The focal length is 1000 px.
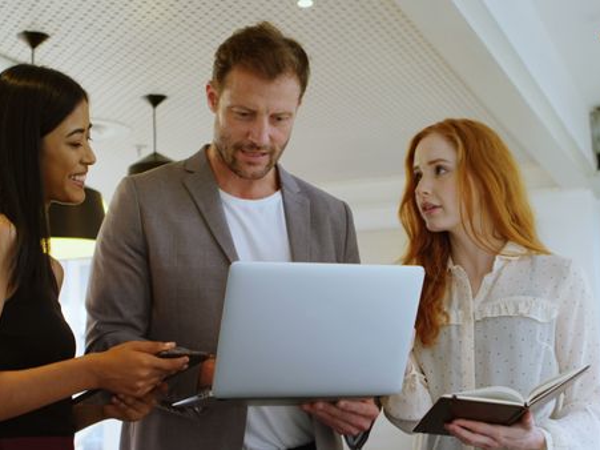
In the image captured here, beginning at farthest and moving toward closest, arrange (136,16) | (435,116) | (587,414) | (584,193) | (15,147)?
(584,193)
(435,116)
(136,16)
(587,414)
(15,147)

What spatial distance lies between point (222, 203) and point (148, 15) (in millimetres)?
1762

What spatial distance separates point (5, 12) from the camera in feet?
11.3

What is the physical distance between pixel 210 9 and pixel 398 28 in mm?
718

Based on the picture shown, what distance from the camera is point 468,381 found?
6.66ft

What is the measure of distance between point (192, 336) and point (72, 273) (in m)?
6.34

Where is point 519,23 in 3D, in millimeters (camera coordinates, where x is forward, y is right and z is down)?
(3968, 875, -804)

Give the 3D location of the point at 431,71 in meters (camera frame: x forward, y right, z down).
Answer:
(4.32, 0.57, -0.67)

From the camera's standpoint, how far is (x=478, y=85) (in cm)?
392

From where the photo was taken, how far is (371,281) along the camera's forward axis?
1583 millimetres

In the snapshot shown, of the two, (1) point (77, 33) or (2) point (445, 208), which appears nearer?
(2) point (445, 208)

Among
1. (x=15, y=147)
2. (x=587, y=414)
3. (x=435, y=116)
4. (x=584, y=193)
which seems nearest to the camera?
(x=15, y=147)

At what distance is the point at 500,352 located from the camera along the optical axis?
6.65ft

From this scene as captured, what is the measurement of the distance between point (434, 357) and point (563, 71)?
11.7 feet

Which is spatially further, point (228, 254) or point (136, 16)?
point (136, 16)

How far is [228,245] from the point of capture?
1.86 meters

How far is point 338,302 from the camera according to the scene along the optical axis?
1.56m

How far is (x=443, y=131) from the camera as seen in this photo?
2.18 metres

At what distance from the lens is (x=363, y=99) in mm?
4710

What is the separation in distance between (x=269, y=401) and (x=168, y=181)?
540 millimetres

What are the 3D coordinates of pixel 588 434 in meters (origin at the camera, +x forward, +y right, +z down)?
(1.95, 0.57, 0.41)

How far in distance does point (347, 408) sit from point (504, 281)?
0.55 meters

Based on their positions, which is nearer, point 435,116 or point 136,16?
point 136,16
